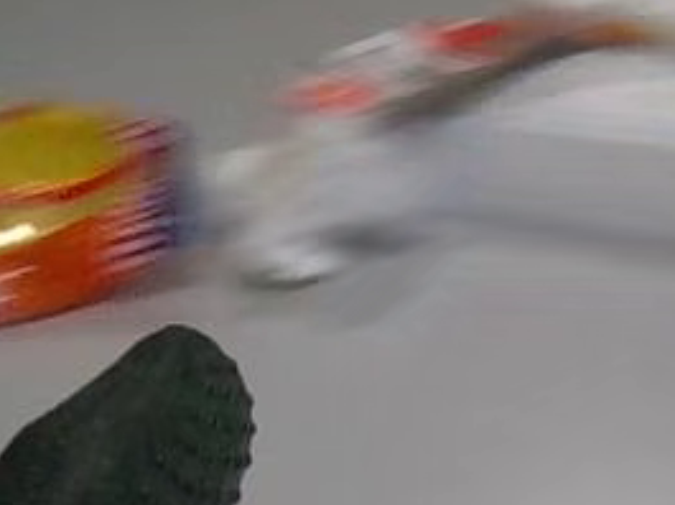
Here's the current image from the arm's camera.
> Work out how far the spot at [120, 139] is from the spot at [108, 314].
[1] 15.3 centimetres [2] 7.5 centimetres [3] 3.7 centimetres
[2]
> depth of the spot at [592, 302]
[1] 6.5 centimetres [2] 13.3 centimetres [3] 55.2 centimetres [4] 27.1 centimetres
[4]
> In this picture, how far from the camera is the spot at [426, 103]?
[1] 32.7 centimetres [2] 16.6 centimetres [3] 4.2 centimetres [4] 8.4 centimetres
[1]
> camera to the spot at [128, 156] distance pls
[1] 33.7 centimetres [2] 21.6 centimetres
[1]
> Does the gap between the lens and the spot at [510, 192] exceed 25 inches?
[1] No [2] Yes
[1]
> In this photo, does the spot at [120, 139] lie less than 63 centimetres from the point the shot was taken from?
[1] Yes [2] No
[1]
